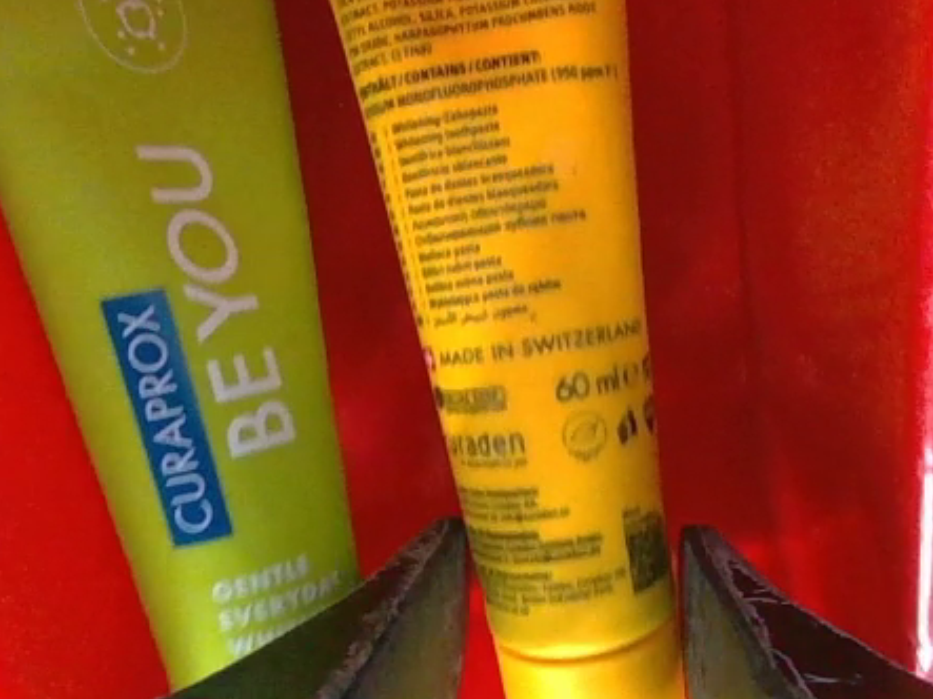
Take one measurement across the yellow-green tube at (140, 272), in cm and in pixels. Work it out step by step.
Actual size: about 3.7 cm
Endpoints: (38, 310), (305, 212)
Size in the image = sqrt((305 - 38)^2 + (310 - 212)^2) = 284 px
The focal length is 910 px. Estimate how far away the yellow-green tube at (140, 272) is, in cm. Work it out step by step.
Depth = focal length * actual size / size in the image = 910 * 3.7 / 284 = 11.9 cm
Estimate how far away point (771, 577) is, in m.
0.17
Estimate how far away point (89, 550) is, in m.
0.12
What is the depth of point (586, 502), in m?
0.13
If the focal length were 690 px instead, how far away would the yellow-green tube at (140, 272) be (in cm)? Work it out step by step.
Depth = focal length * actual size / size in the image = 690 * 3.7 / 284 = 9.0 cm
